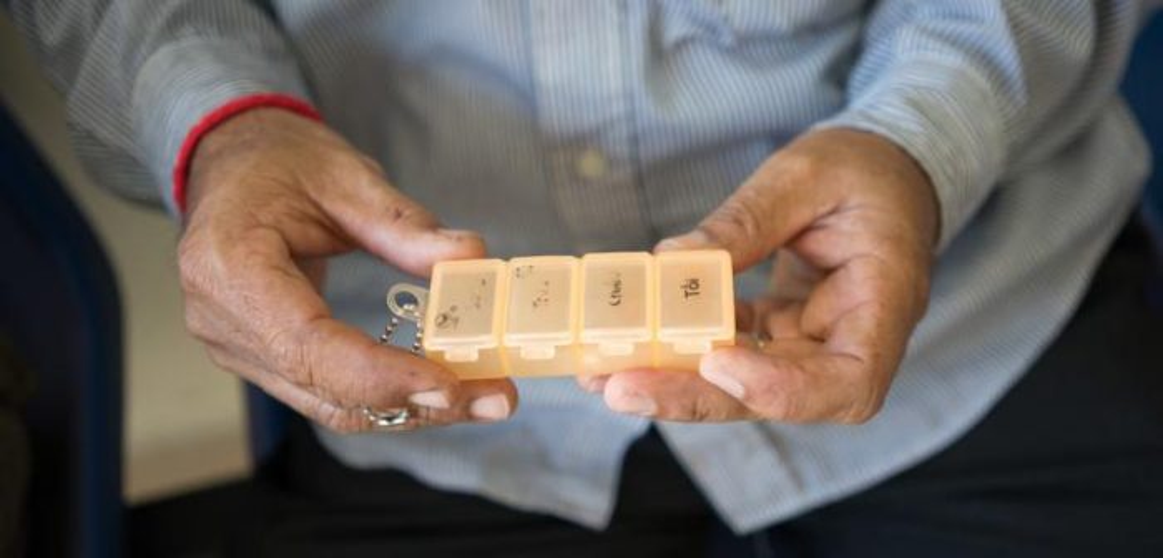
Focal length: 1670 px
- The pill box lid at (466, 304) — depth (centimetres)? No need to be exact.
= 65
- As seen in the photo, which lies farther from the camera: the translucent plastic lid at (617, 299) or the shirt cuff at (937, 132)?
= shirt cuff
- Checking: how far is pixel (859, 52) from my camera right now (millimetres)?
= 825
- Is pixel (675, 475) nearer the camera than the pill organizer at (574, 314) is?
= no
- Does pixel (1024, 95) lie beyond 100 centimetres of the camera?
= no
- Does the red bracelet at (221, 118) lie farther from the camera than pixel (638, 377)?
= yes
